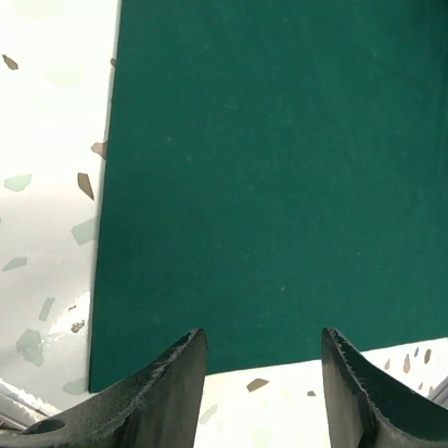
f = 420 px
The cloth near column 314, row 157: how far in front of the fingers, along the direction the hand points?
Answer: 6.4 in
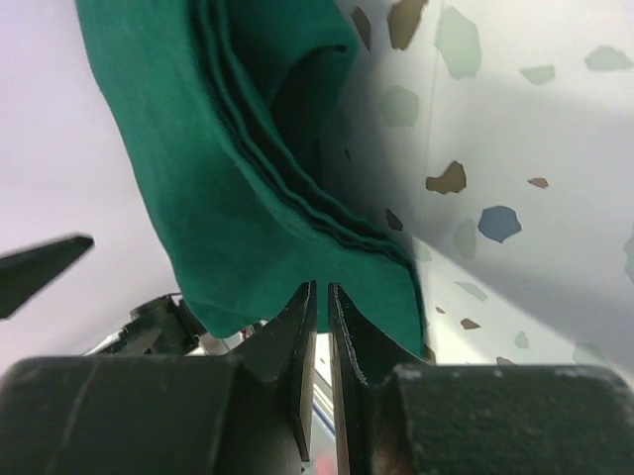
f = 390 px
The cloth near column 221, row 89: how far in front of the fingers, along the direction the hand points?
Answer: 1.5 in
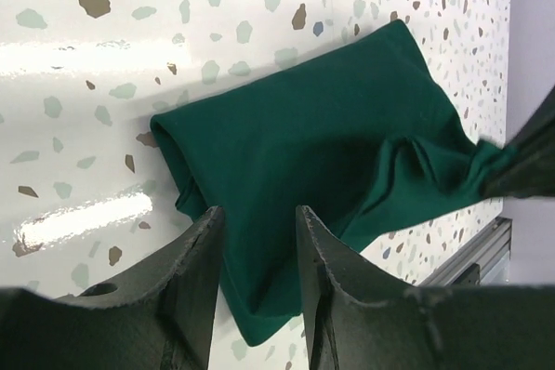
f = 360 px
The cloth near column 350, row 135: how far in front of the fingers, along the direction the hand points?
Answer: 5.2 in
